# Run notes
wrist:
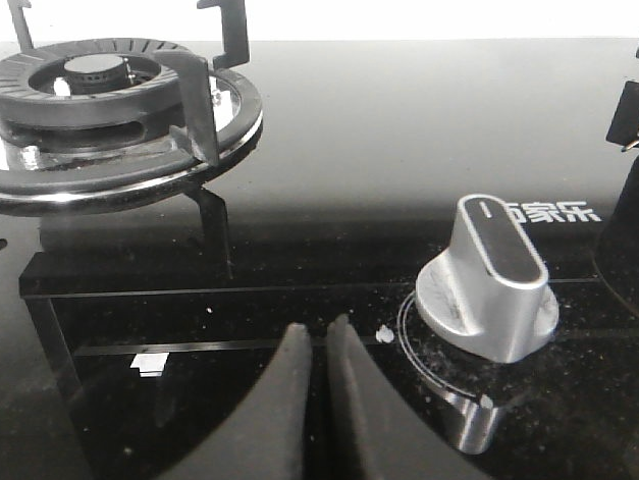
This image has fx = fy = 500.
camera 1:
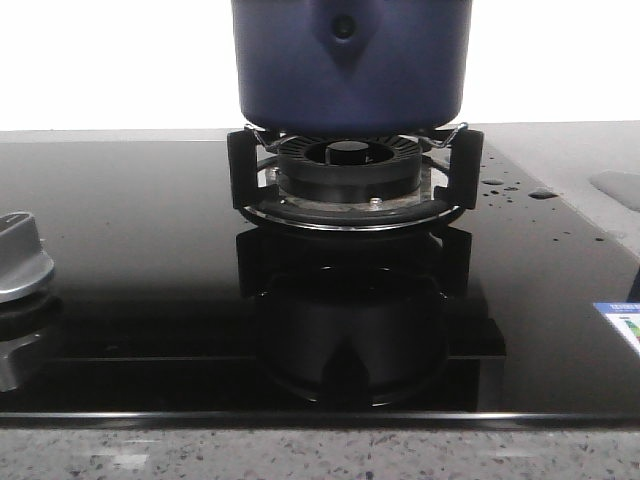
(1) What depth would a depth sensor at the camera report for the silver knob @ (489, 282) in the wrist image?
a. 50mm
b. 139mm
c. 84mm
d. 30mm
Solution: b.
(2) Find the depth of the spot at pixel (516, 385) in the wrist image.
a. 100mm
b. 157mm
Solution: b.
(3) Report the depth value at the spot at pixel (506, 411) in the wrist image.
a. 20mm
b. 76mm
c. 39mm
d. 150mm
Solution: d.
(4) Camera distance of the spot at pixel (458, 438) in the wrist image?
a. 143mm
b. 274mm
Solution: a.
